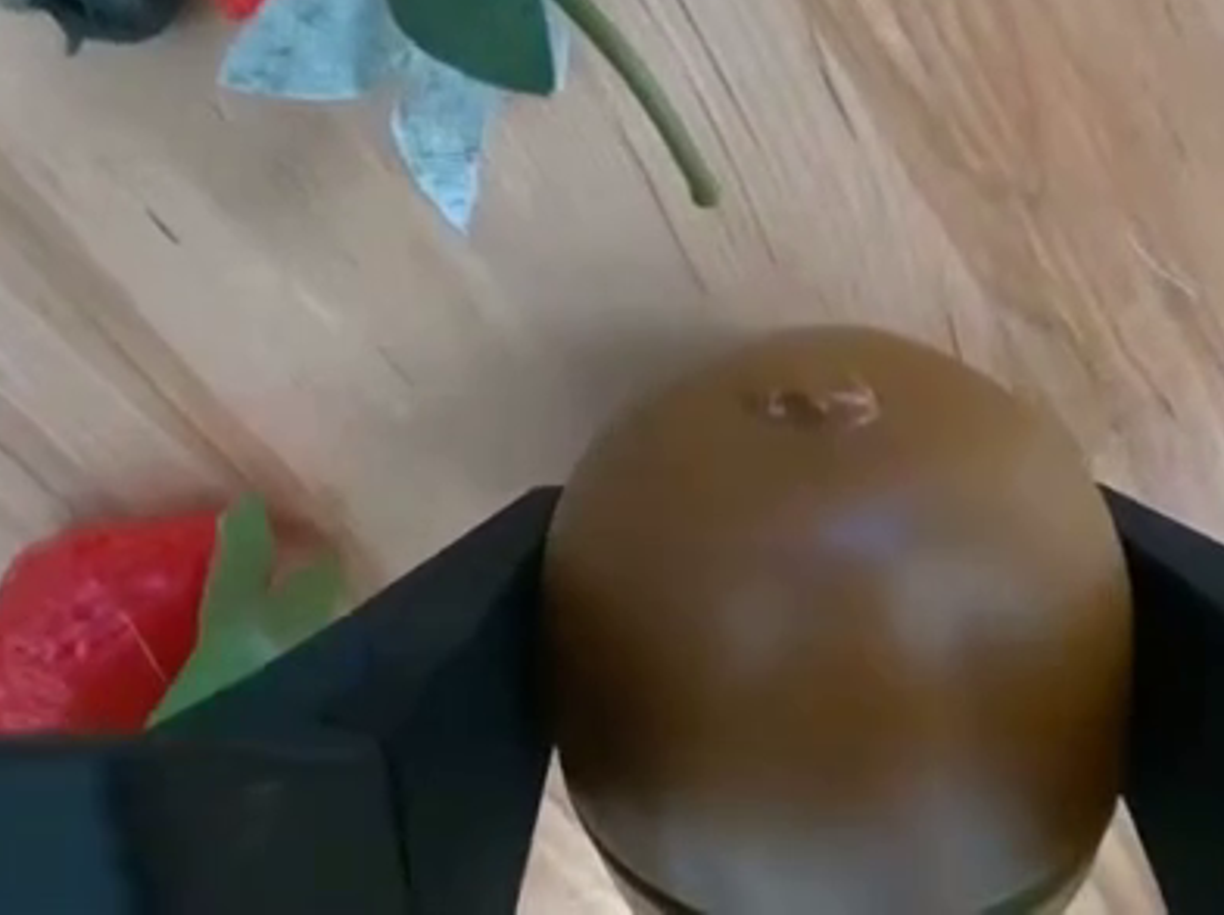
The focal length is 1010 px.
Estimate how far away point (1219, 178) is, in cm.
9.5
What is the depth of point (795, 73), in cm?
9.4
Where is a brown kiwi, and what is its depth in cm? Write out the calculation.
Position in the image: (842, 577)
Opposite edges: (549, 620), (1129, 620)
Size in pixels = 1129 − 549 = 580 px
Real size ≈ 4.6 cm
Distance = focal length × real size / size in pixels = 1010 × 4.6 / 580 = 8.0 cm
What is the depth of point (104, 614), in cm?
10.2
